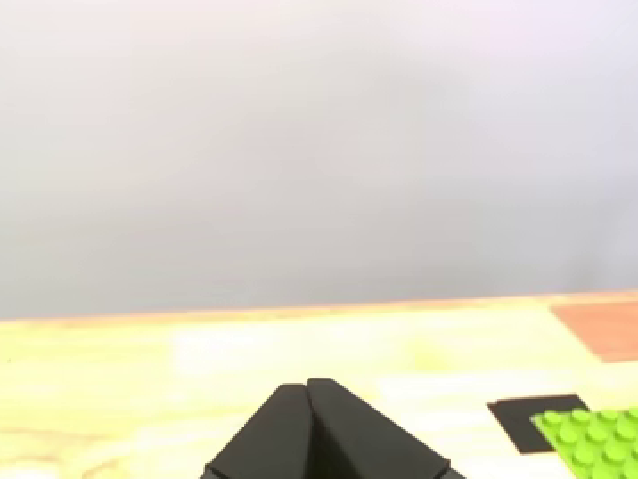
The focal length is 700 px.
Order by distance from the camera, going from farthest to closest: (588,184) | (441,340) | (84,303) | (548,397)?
(588,184) → (84,303) → (441,340) → (548,397)

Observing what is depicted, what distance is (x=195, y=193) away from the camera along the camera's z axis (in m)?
0.998

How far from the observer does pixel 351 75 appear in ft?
3.235

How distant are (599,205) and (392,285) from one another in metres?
0.341

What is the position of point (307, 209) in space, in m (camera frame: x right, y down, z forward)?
(-0.019, -0.043, 1.043)

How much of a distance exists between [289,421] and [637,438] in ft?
1.152

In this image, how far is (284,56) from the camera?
37.69 inches

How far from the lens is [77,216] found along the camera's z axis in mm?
973

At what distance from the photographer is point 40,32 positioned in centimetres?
87.9

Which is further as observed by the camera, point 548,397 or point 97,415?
point 548,397

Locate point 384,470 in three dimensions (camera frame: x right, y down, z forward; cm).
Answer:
(0.7, 2.4, 7.3)

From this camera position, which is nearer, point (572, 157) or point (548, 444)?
point (548, 444)

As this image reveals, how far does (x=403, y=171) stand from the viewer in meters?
1.054

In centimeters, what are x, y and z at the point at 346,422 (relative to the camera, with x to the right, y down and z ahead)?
(0.3, 2.3, 8.7)

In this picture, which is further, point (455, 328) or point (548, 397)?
point (455, 328)

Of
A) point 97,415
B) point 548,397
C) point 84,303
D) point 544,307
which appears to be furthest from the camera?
point 84,303

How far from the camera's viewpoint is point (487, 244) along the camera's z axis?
112.6 cm

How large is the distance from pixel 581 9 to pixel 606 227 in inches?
13.33

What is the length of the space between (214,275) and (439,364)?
65.0cm

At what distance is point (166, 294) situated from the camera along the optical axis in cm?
104.5

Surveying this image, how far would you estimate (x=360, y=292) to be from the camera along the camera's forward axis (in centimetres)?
111.2

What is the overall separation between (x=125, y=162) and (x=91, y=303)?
0.224m

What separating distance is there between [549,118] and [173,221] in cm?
56.5
